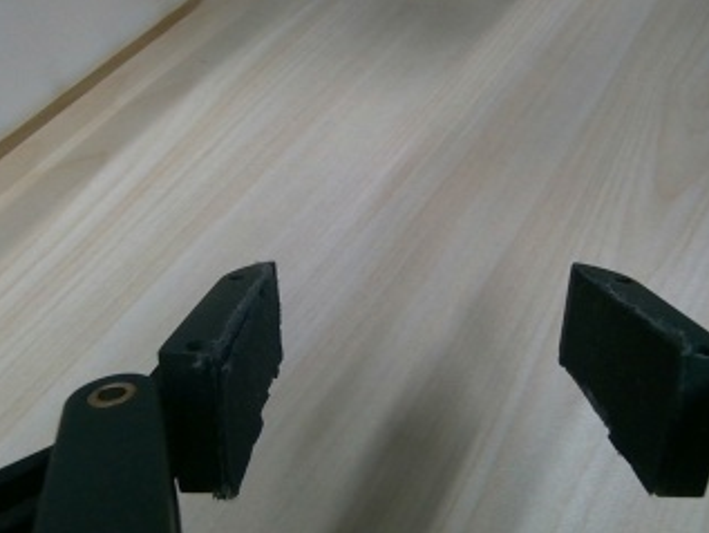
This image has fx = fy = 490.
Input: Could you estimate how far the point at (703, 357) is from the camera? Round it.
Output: 6 centimeters
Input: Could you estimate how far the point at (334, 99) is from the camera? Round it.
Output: 18 centimeters
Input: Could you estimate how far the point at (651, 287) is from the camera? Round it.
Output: 15 centimeters
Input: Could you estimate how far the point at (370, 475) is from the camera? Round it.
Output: 13 centimeters
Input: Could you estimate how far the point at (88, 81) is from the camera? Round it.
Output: 18 centimeters
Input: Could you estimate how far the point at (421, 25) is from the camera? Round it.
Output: 20 centimeters
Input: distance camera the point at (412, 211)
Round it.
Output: 16 centimeters
